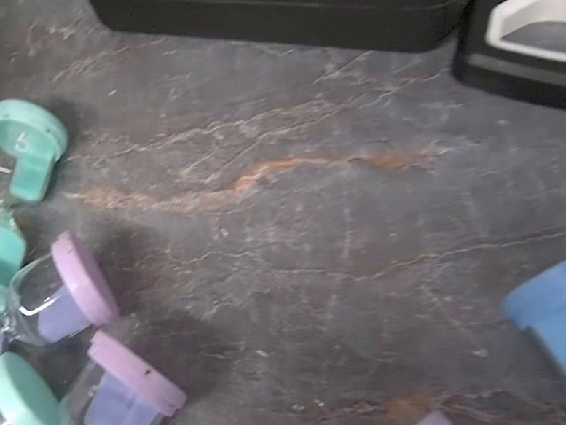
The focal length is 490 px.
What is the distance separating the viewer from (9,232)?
21.9cm

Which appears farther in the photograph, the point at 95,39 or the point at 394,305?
the point at 95,39

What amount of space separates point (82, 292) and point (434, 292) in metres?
0.140

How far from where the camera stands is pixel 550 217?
0.235 m

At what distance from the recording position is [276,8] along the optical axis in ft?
0.868

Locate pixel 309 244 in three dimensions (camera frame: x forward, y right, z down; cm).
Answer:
(23.3, 1.0, 1.4)

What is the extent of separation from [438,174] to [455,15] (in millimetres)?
66

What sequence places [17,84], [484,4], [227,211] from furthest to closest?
[17,84] > [484,4] > [227,211]

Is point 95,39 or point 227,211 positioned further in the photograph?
point 95,39

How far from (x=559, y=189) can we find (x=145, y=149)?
17.6 cm

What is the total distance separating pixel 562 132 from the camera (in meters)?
0.252

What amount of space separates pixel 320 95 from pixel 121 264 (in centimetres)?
12.5

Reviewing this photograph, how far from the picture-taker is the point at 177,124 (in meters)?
0.268

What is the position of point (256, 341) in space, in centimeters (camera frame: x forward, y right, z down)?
(21.3, -1.2, 5.1)

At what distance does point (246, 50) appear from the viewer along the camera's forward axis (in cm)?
28.7

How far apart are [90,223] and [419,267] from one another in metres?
0.151

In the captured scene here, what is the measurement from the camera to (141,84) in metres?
0.282

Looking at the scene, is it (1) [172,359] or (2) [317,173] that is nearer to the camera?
(1) [172,359]

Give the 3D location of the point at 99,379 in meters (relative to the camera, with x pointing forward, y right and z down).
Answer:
(0.173, -0.068, 0.059)

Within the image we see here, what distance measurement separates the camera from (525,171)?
245mm

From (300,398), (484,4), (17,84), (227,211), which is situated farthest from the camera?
(17,84)

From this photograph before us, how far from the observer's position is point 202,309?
221 millimetres

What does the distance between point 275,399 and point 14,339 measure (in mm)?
127
